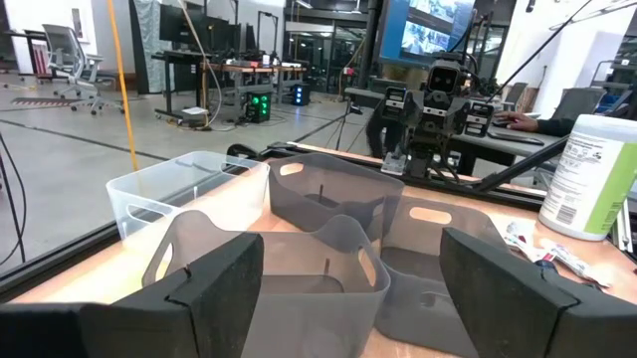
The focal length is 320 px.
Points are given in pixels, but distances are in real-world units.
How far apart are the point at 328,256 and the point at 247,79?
4.488 meters

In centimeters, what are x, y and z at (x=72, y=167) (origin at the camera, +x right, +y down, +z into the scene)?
(-212.4, -12.5, 271.9)

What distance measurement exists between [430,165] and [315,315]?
56.8 centimetres

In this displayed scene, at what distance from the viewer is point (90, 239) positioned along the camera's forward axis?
0.386 m

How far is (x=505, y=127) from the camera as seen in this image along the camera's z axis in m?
1.344

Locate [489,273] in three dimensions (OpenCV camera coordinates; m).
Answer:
(0.041, 0.022, 0.078)

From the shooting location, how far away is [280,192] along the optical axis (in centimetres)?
51.9

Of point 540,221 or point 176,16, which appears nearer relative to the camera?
point 540,221

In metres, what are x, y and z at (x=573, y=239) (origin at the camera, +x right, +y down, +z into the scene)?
(0.462, 0.104, 0.584)

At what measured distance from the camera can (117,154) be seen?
10.285 feet

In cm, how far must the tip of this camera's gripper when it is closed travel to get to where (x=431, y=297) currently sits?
20.6

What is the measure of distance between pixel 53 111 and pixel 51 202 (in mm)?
2971

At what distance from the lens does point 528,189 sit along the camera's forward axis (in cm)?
76.7

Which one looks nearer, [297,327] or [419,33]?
[297,327]

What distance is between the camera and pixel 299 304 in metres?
0.254

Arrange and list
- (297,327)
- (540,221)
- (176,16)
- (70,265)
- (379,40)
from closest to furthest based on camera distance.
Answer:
1. (297,327)
2. (70,265)
3. (540,221)
4. (379,40)
5. (176,16)

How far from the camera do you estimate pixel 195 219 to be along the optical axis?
0.348m

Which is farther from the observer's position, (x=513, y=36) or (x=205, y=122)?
(x=205, y=122)

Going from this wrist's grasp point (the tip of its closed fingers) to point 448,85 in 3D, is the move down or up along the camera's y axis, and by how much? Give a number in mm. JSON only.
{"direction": "up", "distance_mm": 190}

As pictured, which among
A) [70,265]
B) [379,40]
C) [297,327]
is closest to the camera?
[297,327]

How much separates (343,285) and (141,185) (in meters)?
0.296

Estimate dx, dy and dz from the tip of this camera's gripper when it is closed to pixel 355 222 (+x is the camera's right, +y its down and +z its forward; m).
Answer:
(0.028, 0.026, 0.250)

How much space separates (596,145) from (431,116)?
283 mm

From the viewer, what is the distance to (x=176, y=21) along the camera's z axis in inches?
149.83

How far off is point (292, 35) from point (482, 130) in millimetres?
4819

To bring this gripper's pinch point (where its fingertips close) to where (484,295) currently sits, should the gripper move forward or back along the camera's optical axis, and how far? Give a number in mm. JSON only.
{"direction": "back", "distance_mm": 29}

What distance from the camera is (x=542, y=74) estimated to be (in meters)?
3.512
